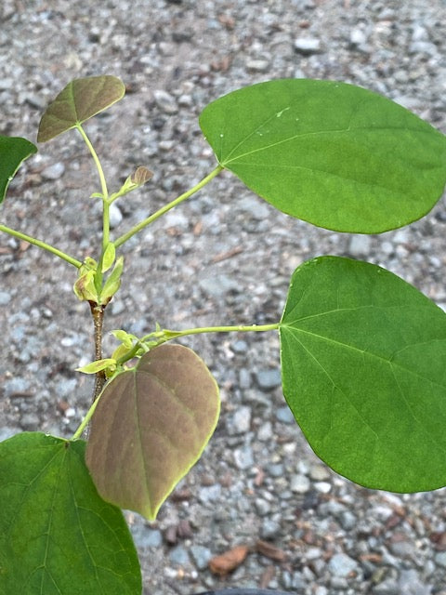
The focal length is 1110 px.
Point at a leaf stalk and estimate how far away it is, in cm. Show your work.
Position in the image: (168, 206)
Edge pixels: (114, 244), (223, 167)
Size in the image = sqrt((223 - 114)^2 + (244 - 167)^2) = 133 px
Physical size: about 4.8 cm
Distance = focal length * physical size / size in the image = 1110 * 4.8 / 133 = 40.1 cm
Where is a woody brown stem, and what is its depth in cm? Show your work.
Position in the image: (98, 346)
Edge pixels: (95, 400), (98, 304)
Size in the image = sqrt((98 - 95)^2 + (400 - 304)^2) = 96 px
Physical size: about 3.4 cm
Distance = focal length * physical size / size in the image = 1110 * 3.4 / 96 = 39.3 cm
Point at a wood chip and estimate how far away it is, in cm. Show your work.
Position in the image: (229, 561)
Edge pixels: (211, 571), (248, 548)
Size in the image = sqrt((248 - 211)^2 + (571 - 548)^2) = 44 px
Physical size: about 2.7 cm
Distance = focal length * physical size / size in the image = 1110 * 2.7 / 44 = 68.1 cm
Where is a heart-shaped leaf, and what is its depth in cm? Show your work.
Position in the image: (151, 428)
Edge pixels: (114, 502), (190, 350)
Size in the image = sqrt((190 - 114)^2 + (502 - 350)^2) = 170 px
Physical size: about 5.3 cm
Distance = focal length * physical size / size in the image = 1110 * 5.3 / 170 = 34.6 cm
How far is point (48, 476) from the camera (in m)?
0.381
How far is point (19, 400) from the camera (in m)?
0.784
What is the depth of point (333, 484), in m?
0.718
